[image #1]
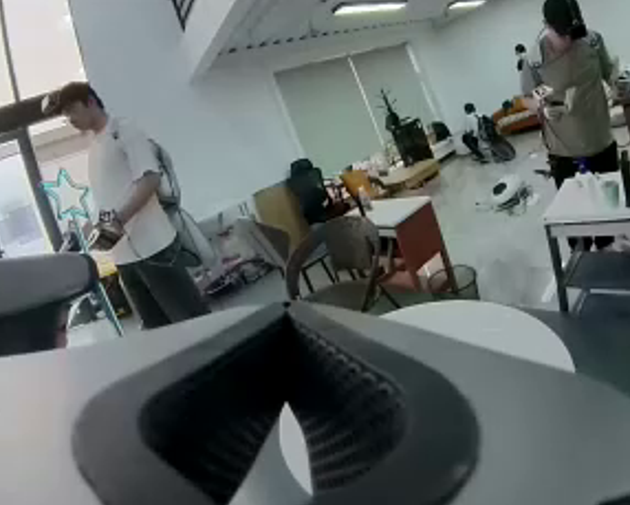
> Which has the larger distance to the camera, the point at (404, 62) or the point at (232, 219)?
The point at (404, 62).
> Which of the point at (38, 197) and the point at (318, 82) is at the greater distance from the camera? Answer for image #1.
The point at (318, 82).
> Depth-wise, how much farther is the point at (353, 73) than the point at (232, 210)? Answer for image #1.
Approx. 1.16 m.
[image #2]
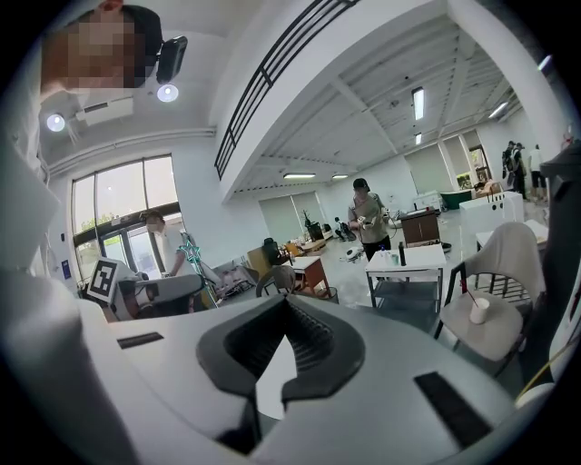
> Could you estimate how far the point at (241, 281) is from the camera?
Approx. 3.17 m.
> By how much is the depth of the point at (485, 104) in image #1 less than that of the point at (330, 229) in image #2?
1.02 m.
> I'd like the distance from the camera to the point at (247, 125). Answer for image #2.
Approx. 1.88 m.
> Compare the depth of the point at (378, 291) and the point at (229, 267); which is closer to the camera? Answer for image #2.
The point at (378, 291).
